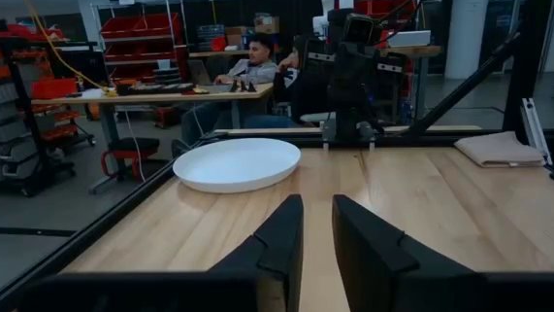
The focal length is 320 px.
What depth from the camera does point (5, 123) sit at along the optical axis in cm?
261.2

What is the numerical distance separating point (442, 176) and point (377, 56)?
250mm

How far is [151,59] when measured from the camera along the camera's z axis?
441.0 cm

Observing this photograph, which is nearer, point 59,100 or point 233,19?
point 59,100

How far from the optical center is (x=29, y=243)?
2064 millimetres

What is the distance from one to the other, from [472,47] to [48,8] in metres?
6.333

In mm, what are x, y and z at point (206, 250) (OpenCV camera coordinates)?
(-91, 122, 409)

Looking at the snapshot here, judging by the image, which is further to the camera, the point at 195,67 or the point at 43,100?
the point at 195,67

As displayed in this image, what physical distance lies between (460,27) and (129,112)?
5.275m

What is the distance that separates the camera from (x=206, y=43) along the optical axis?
4689 millimetres

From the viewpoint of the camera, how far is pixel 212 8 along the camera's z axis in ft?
15.723

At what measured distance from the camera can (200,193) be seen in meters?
0.571

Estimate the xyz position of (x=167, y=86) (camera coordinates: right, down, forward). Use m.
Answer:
(-0.837, -0.534, 2.443)

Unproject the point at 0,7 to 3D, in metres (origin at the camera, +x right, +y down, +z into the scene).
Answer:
(-3.244, -1.743, 3.825)

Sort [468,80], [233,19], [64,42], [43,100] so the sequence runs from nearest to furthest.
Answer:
[468,80]
[43,100]
[64,42]
[233,19]

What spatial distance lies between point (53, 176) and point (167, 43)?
238.0 cm

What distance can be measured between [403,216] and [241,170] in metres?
0.339

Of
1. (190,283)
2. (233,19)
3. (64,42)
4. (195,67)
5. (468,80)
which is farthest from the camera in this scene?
(233,19)

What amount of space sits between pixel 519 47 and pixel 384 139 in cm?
32.6

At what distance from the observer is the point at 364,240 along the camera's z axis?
72mm

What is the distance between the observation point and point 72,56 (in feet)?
9.612

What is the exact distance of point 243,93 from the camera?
82.92 inches

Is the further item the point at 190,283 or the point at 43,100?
the point at 43,100
